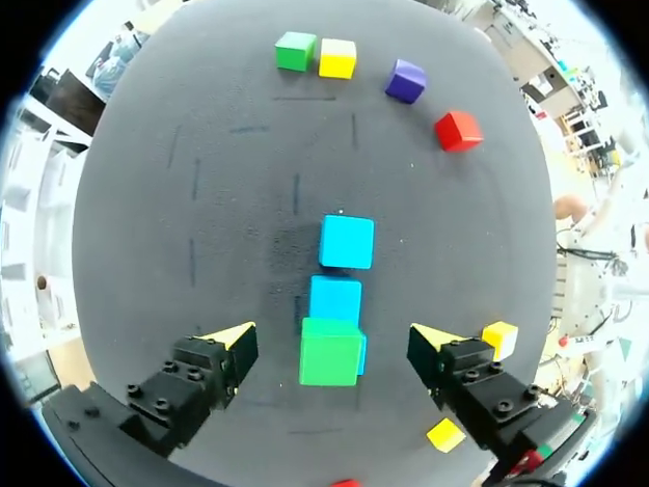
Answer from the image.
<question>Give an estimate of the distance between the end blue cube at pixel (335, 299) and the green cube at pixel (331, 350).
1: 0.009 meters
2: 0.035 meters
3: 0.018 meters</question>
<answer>2: 0.035 meters</answer>
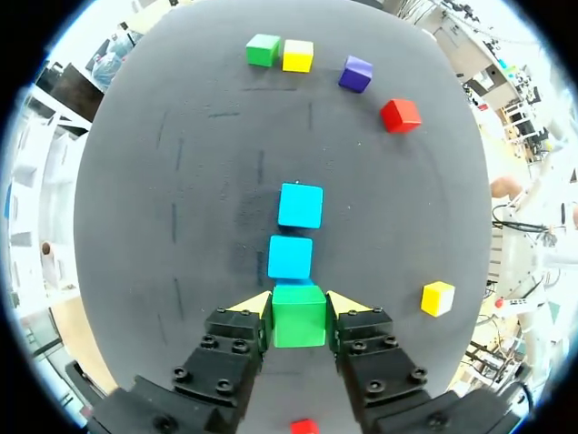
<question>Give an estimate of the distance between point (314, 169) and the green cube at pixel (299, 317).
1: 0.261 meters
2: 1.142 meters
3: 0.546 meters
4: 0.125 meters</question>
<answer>4: 0.125 meters</answer>
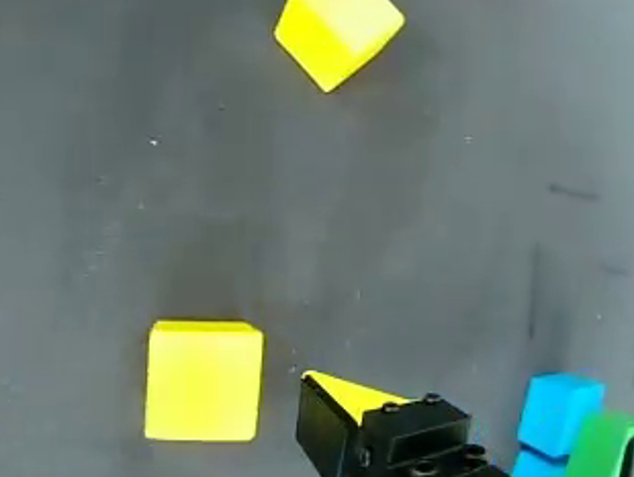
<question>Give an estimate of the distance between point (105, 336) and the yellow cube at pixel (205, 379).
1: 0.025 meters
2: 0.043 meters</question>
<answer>2: 0.043 meters</answer>
